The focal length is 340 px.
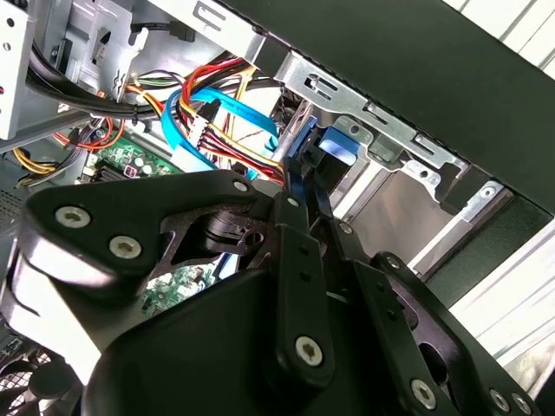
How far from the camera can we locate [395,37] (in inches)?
4.40

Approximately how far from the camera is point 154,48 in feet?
0.933

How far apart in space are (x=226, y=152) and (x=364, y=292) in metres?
0.095

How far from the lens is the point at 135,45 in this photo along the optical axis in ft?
0.764

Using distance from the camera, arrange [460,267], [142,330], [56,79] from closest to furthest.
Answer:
[142,330], [460,267], [56,79]

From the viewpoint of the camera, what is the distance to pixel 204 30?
0.123m

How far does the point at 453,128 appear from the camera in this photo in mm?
122

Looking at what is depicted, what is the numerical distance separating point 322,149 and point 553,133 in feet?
0.275

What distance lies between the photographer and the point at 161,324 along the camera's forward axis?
0.065 m

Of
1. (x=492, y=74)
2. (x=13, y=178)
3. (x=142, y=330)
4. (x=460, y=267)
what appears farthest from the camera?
(x=13, y=178)

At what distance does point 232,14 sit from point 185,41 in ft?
0.604

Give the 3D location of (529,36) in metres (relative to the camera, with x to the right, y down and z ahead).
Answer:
(0.190, -0.127, 0.254)

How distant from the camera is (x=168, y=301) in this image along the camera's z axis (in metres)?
0.394

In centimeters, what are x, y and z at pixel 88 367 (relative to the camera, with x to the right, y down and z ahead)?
(-3.5, 3.0, 6.3)

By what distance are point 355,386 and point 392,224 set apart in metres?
0.193

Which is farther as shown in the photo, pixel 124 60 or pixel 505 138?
pixel 124 60

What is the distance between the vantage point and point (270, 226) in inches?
4.21

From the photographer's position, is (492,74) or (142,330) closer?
(142,330)

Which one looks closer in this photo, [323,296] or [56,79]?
[323,296]

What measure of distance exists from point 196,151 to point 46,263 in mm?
88

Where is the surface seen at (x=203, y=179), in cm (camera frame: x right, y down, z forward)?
(-2.2, -0.8, 10.4)

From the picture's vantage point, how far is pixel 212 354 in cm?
6.4

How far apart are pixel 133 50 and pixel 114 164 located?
0.410 feet
